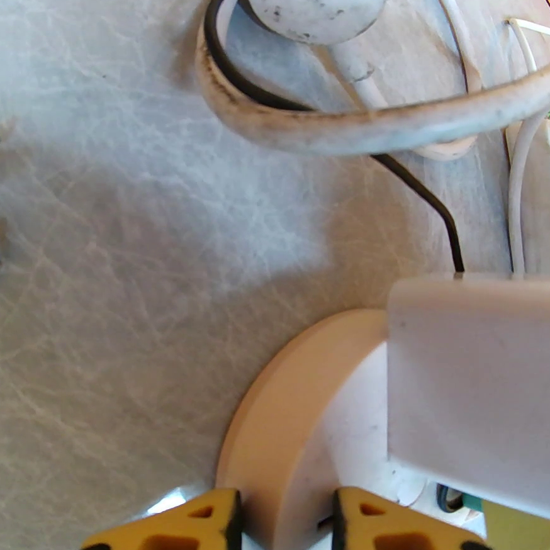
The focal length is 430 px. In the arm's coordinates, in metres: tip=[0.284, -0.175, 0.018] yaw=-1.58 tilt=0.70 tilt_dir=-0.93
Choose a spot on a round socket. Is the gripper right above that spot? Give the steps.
Round socket: pixel (278, 391)
Going straight down, the gripper lands at: (250, 481)
Error right in the picture ≈ 0.008 m
Error up in the picture ≈ 0.021 m
Picture right, in the arm's axes = (cos(yaw), sin(yaw)) = (cos(-1.58), sin(-1.58)) = (-0.009, -1.000)
Picture up, in the arm's axes = (-sin(yaw), cos(yaw)) = (1.000, -0.009)
Move = error right * picture right + error up * picture up = 0.008 * (-0.009, -1.000) + 0.021 * (1.000, -0.009) = (0.021, -0.008) m
New position = tip + move = (0.284, -0.175) + (0.021, -0.008) = (0.305, -0.183) m
Distance to move = sqrt(0.021^2 + (-0.008)^2) = 0.022 m
Lined up (within 0.02 m)? 0.022 >= 0.02, so no
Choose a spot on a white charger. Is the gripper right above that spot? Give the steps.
White charger: pixel (491, 384)
Going straight down, the gripper lands at: (250, 481)
Error right in the picture ≈ 0.030 m
Error up in the picture ≈ 0.027 m
Picture right, in the arm's axes = (cos(yaw), sin(yaw)) = (cos(-1.58), sin(-1.58)) = (-0.009, -1.000)
Picture up, in the arm's axes = (-sin(yaw), cos(yaw)) = (1.000, -0.009)
Move = error right * picture right + error up * picture up = 0.030 * (-0.009, -1.000) + 0.027 * (1.000, -0.009) = (0.027, -0.030) m
New position = tip + move = (0.284, -0.175) + (0.027, -0.030) = (0.311, -0.205) m
Distance to move = sqrt(0.027^2 + (-0.030)^2) = 0.040 m
Lined up (within 0.02 m)? 0.040 >= 0.02, so no
